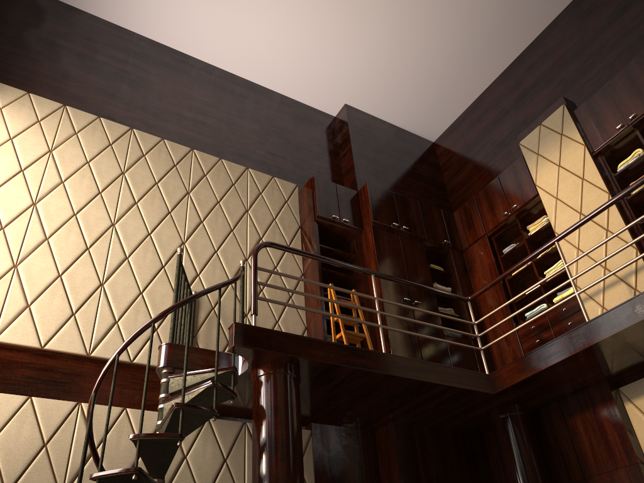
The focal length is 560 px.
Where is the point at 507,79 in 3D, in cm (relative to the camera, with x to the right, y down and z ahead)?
(228, -199, 684)

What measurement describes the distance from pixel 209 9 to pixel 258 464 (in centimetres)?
478

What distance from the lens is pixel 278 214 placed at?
5.74m

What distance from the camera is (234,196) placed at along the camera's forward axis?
5535 millimetres

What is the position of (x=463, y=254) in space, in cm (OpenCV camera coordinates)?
(159, 14, 623)

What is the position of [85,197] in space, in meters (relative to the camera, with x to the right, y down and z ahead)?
(-1.96, -0.36, 4.63)

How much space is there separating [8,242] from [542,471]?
4373 millimetres

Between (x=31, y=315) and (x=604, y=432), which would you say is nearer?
(x=31, y=315)

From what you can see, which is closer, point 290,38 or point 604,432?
point 604,432

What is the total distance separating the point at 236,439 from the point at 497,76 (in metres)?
5.37

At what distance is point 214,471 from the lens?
394cm

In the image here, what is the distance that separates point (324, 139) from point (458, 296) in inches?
117

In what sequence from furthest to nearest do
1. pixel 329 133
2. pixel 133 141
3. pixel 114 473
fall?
pixel 329 133 → pixel 133 141 → pixel 114 473

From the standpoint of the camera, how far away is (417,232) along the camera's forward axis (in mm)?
5989

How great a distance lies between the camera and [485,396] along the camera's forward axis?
4.37 m

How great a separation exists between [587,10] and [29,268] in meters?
6.00

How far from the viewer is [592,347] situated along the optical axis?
3762 mm

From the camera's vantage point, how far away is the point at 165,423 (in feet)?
10.5

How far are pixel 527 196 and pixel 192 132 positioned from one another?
349 cm

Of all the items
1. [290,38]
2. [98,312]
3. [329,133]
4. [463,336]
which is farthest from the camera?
[329,133]

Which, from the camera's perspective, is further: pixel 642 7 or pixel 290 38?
pixel 290 38

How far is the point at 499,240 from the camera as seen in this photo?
6.02m

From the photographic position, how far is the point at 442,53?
21.9ft
